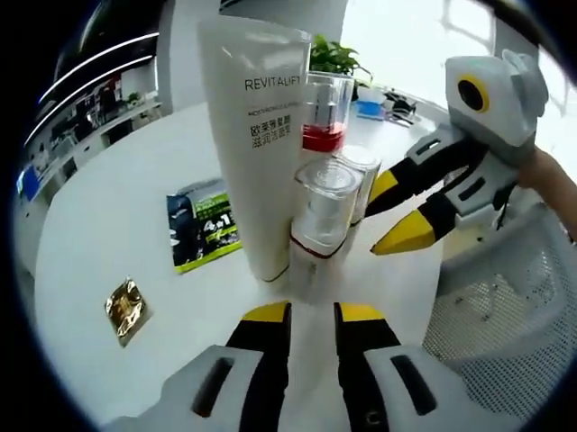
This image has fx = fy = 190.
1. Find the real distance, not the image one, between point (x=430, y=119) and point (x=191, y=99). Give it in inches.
117
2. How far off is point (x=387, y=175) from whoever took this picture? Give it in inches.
6
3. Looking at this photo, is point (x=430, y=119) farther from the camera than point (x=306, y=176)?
Yep
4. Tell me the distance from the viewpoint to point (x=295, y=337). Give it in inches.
5
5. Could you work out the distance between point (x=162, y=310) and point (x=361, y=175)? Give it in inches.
8
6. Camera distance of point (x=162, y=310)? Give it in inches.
5
